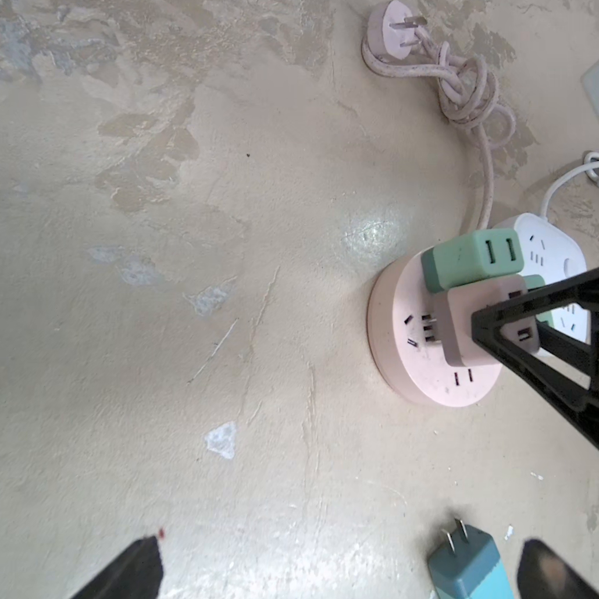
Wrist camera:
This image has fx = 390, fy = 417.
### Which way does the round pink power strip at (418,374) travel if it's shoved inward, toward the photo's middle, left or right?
left

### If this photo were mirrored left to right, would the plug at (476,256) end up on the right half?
no

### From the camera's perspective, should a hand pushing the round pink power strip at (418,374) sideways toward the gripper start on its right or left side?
right

